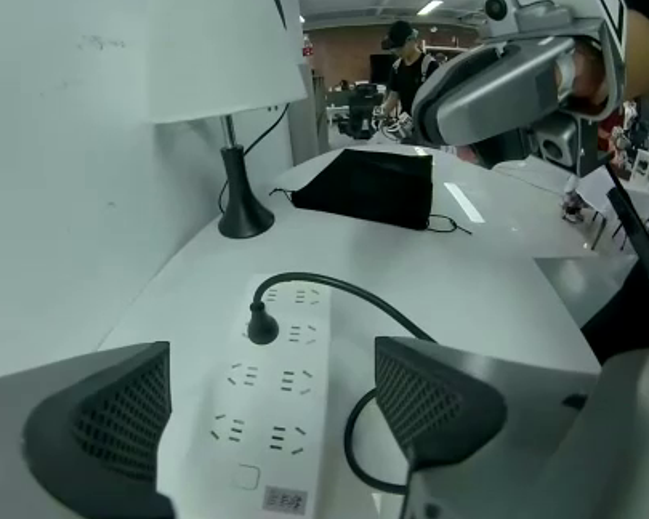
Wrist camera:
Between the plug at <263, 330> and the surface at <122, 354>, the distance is 14.6 cm.
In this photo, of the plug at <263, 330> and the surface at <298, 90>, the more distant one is the surface at <298, 90>.
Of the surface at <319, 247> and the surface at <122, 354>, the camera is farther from the surface at <319, 247>.
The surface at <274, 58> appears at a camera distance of 20.5 cm.
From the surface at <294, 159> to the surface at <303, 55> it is 66.3 cm.
